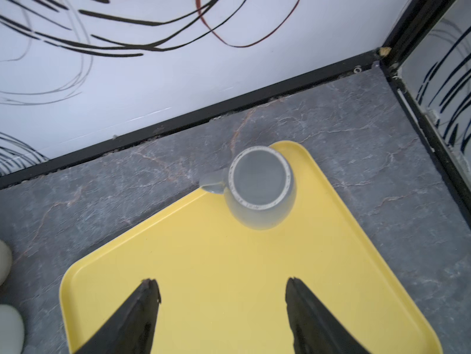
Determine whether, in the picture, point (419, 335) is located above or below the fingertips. below
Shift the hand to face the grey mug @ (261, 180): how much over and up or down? right: 35mm and up: 9mm
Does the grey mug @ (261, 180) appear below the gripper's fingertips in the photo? no
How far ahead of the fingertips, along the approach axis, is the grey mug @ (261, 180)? ~85mm
